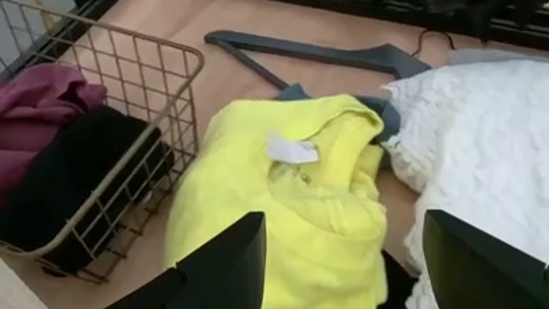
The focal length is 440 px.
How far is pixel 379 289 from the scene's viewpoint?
0.323 meters

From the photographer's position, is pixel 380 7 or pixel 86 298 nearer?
pixel 86 298

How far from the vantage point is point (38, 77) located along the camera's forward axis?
0.445 meters

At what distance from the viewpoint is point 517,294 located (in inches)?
2.54

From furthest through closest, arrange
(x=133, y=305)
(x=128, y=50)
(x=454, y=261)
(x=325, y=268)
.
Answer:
(x=128, y=50) > (x=325, y=268) > (x=454, y=261) > (x=133, y=305)

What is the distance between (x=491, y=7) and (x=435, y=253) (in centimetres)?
39.8

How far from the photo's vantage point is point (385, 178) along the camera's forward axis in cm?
44.6

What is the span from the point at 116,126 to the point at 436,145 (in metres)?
0.295

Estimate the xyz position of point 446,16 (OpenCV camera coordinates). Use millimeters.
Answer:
(237, -189, 581)

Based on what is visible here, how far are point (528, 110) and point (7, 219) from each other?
17.54 inches

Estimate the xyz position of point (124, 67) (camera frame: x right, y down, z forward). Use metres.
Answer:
(-0.195, -0.113, 0.578)

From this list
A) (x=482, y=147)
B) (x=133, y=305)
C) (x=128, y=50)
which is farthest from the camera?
(x=128, y=50)

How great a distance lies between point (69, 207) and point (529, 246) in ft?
1.203

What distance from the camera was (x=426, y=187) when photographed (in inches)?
14.86

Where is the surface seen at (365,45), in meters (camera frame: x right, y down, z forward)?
(0.125, -0.150, 0.586)

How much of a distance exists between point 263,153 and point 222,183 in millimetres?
51

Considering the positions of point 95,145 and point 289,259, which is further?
point 95,145

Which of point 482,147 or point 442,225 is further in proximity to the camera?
point 482,147

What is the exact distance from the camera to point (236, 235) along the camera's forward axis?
3.53 inches

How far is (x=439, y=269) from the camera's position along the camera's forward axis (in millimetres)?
93

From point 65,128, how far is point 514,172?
40.3 cm

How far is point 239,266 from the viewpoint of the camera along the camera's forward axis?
0.078 metres

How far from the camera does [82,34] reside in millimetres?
621
